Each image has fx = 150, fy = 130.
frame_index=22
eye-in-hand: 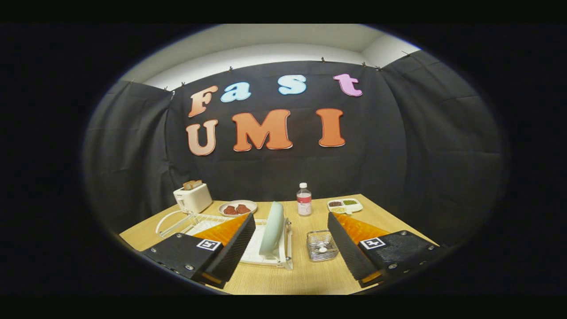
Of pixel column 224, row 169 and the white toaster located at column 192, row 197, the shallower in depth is the white toaster located at column 192, row 197.
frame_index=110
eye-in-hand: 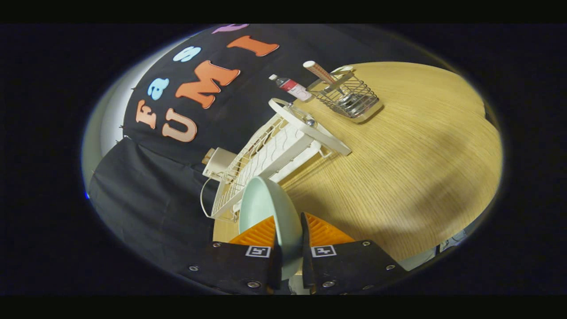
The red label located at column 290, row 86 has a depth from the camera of 440 millimeters.
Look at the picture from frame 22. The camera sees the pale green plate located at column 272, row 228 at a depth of 267 millimeters.
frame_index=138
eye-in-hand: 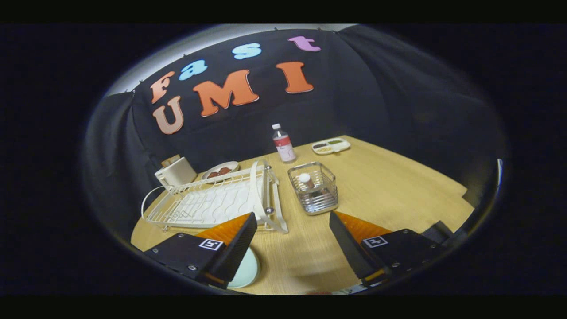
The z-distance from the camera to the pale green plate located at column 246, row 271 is 161 millimeters.
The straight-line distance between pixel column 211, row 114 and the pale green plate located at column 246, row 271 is 779 millimeters.
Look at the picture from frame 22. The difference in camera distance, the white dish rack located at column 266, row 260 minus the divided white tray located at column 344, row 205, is -314 millimeters.
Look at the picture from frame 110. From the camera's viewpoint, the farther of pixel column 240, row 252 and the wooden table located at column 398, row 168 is the wooden table located at column 398, row 168.
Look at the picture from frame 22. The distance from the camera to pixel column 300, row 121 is 730 millimeters.
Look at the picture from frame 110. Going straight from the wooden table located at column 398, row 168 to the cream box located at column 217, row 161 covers 694 millimeters.
